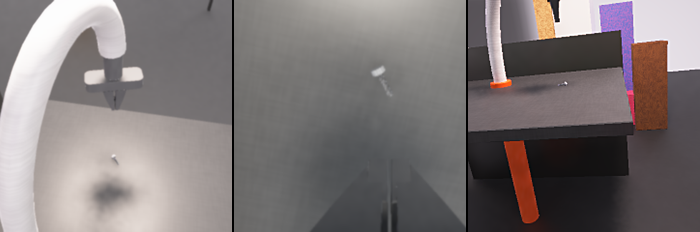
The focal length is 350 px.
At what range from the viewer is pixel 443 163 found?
0.407 metres

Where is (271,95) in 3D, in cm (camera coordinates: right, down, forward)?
(-8.4, -2.3, 38.8)

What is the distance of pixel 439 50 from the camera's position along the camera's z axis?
0.360m

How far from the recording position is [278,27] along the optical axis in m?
0.362

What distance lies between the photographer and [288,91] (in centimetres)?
38.6

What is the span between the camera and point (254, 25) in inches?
14.28

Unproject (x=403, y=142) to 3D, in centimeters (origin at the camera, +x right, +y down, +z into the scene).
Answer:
(6.2, 3.0, 40.0)

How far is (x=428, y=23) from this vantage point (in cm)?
35.1

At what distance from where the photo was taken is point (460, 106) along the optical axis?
15.00 inches

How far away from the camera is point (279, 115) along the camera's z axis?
39.6 cm

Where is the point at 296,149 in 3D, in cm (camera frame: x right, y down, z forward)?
(-6.0, 3.8, 41.0)

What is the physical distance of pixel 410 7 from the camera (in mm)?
347
